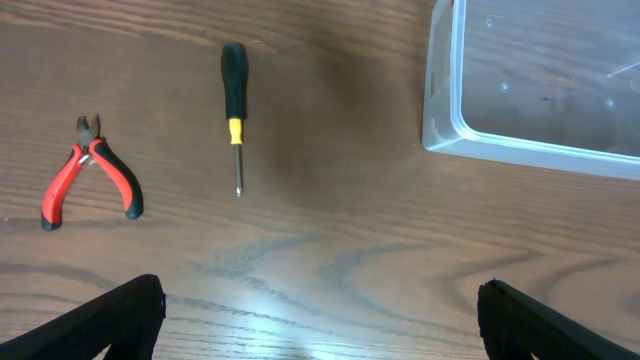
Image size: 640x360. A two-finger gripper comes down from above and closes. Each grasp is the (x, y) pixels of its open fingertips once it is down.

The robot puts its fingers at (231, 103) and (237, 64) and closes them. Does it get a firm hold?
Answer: No

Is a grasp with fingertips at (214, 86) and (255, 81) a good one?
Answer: Yes

